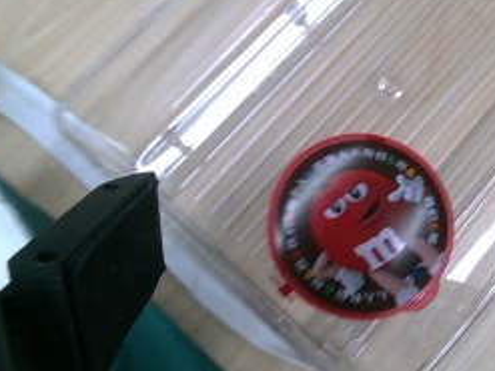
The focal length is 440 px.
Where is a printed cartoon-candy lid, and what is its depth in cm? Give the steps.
Pixel: (359, 221)
Edges: (269, 226), (451, 226)
Span in pixels = 451 - 269 = 182 px
Actual span ≈ 6.2 cm
Depth = focal length × actual span / span in pixels = 440 × 6.2 / 182 = 15.0 cm
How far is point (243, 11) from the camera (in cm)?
24.7
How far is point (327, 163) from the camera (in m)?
0.15
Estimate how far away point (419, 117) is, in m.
0.24
